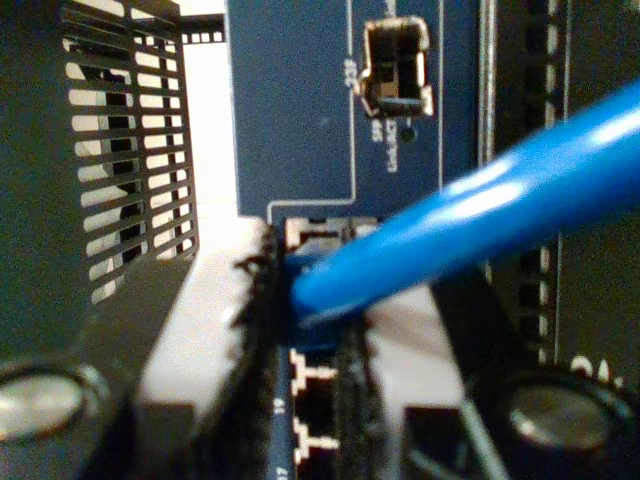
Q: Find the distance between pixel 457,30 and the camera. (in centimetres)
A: 10.5 centimetres.
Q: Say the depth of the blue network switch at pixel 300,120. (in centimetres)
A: 11.1 centimetres.
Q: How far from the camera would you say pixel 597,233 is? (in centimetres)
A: 10.0 centimetres.
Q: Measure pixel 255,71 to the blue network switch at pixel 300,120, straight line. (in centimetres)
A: 1.2 centimetres.
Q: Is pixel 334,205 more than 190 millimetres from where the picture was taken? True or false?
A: False.
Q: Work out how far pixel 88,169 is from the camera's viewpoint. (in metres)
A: 0.356 metres.
